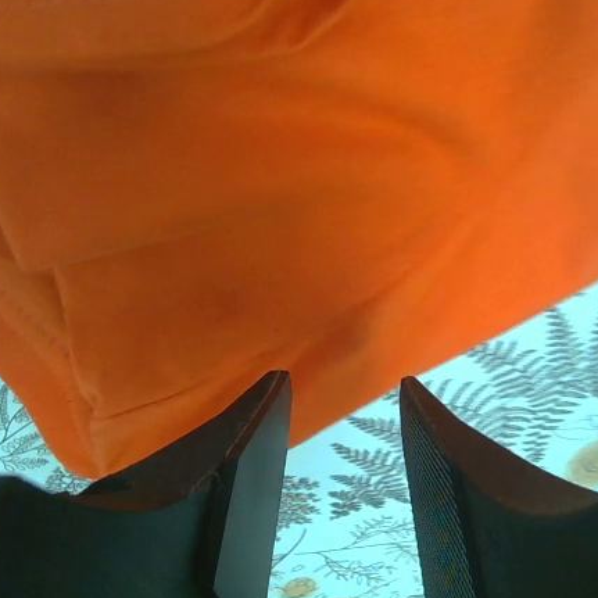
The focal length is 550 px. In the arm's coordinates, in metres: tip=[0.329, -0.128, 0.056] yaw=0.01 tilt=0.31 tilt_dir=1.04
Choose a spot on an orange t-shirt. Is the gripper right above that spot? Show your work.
Orange t-shirt: pixel (188, 189)
Spot straight below the gripper: (330, 341)
Gap right in the picture ≈ -0.036 m
Gap up in the picture ≈ 0.047 m
Picture right, in the arm's axes = (cos(yaw), sin(yaw)) = (cos(0.01), sin(0.01)) = (1.000, 0.010)
Picture up, in the arm's axes = (-sin(yaw), cos(yaw)) = (-0.010, 1.000)
Move = gap right × picture right + gap up × picture up = -0.036 × (1.000, 0.010) + 0.047 × (-0.010, 1.000) = (-0.036, 0.047) m
Goal = tip + move = (0.329, -0.128) + (-0.036, 0.047) = (0.293, -0.081) m
Length of the move = √((-0.036)² + 0.047²) = 0.059 m
Lined up (within 0.02 m)? 0.059 ≥ 0.02, so no
